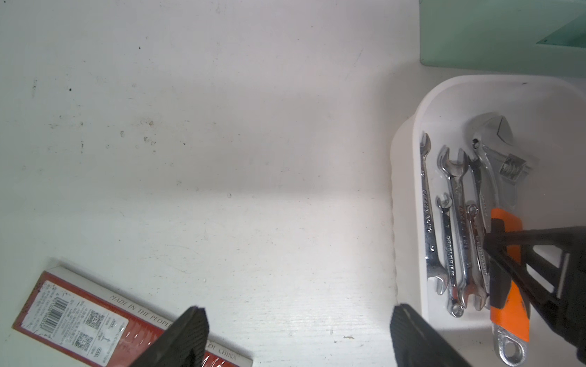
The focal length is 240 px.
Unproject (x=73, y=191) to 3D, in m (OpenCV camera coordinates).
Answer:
(-0.200, 0.007, 0.223)

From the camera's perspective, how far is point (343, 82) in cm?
24.0

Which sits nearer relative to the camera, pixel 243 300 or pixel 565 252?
pixel 565 252

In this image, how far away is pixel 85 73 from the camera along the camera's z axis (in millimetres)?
230

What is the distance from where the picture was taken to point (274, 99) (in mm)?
236

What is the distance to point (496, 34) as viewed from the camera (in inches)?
7.70

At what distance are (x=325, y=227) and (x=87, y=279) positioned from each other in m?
0.219

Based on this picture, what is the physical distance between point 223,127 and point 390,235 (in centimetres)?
19.3

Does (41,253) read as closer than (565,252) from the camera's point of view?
No

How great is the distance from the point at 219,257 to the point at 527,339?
26.4cm

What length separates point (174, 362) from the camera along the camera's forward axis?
74mm

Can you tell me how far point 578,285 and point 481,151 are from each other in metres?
0.138

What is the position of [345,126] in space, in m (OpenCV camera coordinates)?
(0.054, -0.054, 0.238)

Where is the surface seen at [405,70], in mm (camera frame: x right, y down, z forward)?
(119, -112, 244)

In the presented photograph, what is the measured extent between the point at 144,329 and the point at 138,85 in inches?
8.14

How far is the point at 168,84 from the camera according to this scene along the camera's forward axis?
0.233 metres

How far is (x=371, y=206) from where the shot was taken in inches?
9.21

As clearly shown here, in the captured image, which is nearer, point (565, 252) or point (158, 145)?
point (565, 252)

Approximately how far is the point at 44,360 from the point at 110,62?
257 millimetres

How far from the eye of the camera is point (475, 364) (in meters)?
0.226

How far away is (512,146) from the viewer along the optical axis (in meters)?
0.240
